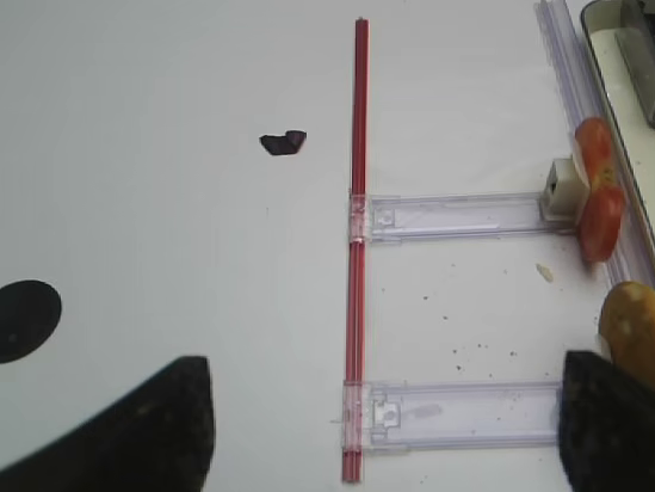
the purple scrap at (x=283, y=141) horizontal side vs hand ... Left
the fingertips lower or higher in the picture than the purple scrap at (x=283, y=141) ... Lower
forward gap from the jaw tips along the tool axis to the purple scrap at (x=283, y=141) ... 35.7 cm
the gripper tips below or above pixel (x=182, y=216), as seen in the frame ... Below
